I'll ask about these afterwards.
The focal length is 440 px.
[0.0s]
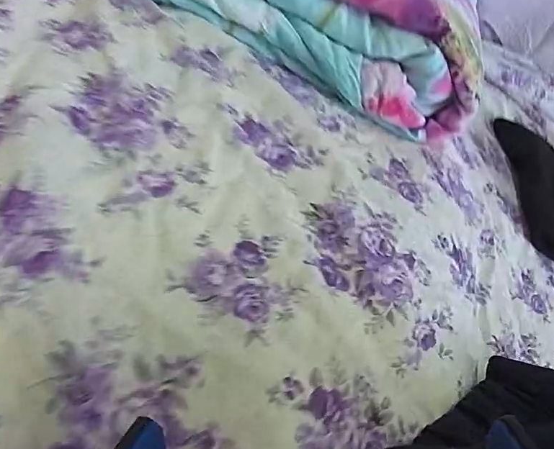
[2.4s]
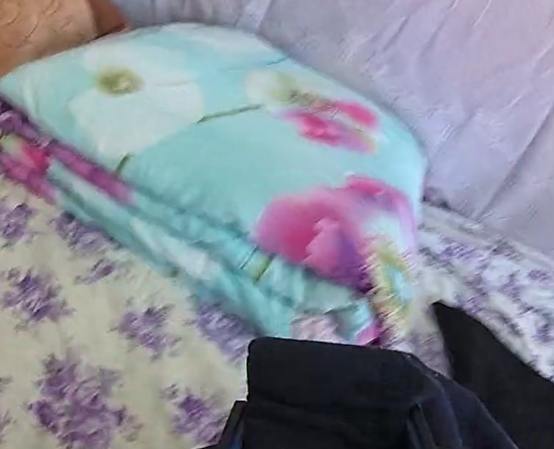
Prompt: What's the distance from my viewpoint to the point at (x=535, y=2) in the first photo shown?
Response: 56.7 cm.

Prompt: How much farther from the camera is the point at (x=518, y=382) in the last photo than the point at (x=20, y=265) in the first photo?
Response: 34.2 cm.

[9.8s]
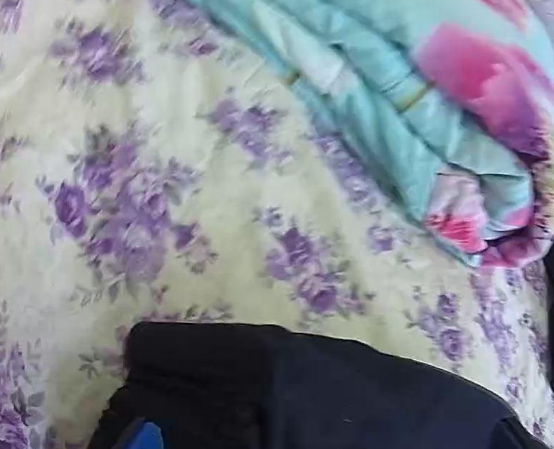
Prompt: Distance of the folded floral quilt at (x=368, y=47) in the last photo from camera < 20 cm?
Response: No.

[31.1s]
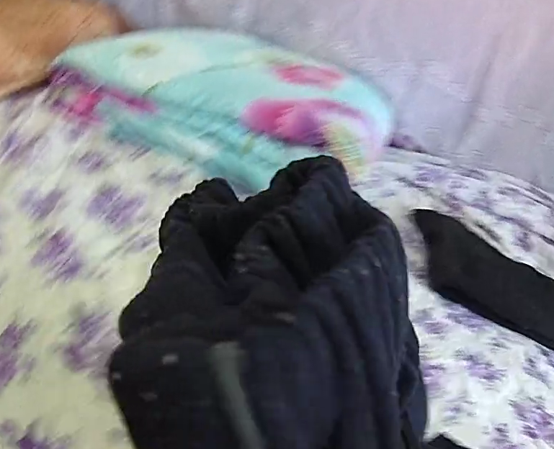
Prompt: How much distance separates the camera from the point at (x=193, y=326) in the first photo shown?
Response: 17.3 cm.

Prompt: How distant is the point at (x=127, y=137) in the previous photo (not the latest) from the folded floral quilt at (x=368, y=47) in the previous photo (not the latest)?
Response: 15.3 cm.

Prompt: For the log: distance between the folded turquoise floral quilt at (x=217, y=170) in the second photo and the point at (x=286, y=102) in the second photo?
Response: 18.3 cm.

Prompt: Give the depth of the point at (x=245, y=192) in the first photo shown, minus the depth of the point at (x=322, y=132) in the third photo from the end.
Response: -26.1 cm.

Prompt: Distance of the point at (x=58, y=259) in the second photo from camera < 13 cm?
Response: No.

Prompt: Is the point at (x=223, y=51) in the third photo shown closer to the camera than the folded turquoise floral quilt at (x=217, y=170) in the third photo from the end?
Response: Yes.

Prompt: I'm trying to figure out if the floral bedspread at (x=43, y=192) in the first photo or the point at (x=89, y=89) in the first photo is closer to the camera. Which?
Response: The floral bedspread at (x=43, y=192) in the first photo.

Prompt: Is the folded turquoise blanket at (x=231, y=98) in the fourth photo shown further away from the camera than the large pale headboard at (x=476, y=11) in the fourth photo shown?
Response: No.

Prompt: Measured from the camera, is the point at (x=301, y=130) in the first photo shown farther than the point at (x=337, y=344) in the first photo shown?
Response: Yes.

